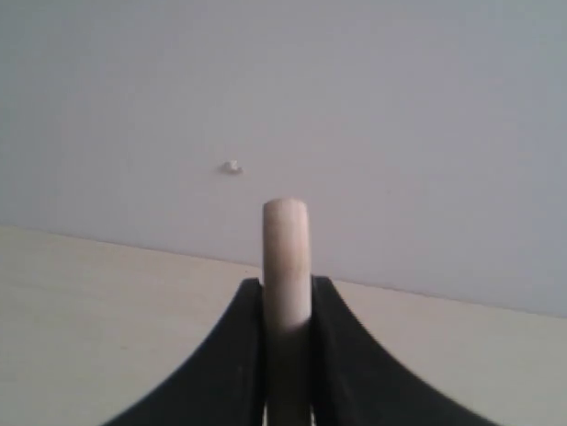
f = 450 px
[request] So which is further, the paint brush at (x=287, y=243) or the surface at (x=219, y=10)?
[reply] The surface at (x=219, y=10) sits farther back.
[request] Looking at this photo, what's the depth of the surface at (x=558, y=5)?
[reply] The depth is 15.4 in.
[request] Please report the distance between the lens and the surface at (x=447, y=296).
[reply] Its depth is about 21.5 in.
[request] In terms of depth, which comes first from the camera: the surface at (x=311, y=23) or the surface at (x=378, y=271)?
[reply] The nearer one is the surface at (x=311, y=23).
